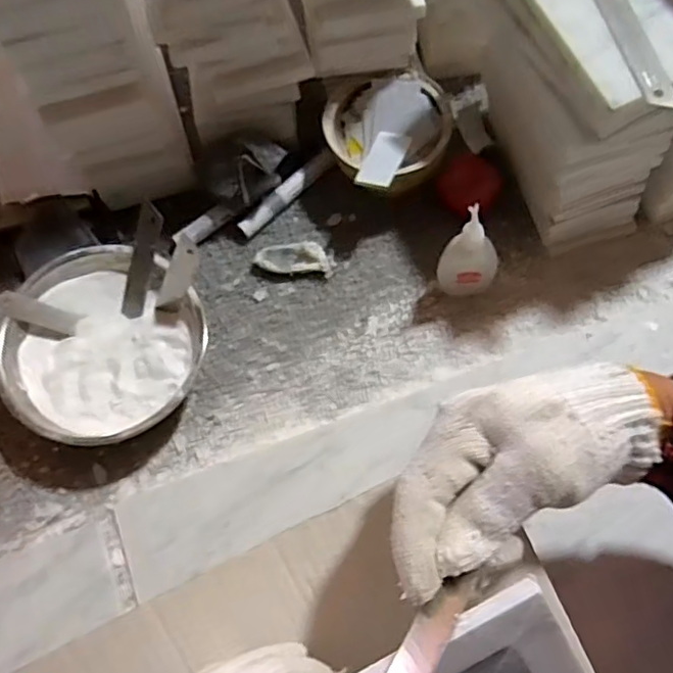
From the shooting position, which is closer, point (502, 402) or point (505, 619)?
point (505, 619)

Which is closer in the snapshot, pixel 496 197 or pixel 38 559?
pixel 38 559

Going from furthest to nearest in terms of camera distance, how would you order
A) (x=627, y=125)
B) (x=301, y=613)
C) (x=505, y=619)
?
(x=627, y=125), (x=301, y=613), (x=505, y=619)

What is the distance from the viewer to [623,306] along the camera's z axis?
47.5cm

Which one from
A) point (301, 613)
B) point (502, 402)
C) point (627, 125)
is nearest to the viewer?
point (502, 402)

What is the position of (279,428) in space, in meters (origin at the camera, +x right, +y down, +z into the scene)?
(-0.040, 0.076, 0.471)

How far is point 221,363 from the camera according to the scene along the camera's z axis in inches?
19.75

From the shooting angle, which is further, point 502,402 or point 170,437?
point 170,437

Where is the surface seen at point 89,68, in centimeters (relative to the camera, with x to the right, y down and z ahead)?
(-15.7, -16.8, 46.0)

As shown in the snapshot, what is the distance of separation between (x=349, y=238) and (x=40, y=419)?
271 mm

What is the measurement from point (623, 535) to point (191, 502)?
1.040ft

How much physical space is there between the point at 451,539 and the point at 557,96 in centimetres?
29.6

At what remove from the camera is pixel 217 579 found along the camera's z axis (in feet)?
1.084

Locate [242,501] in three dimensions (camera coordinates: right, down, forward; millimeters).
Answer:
(-66, 126, 444)

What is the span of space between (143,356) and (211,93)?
20.0cm

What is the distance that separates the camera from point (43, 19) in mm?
428

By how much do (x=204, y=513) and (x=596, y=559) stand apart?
0.943 ft

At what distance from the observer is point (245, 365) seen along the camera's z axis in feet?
1.637

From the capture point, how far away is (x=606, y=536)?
40.1 cm

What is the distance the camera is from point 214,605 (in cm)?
32.9

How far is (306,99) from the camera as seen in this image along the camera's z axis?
1.894 feet

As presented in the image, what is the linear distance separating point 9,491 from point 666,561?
1.602 feet

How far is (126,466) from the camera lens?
1.555 ft
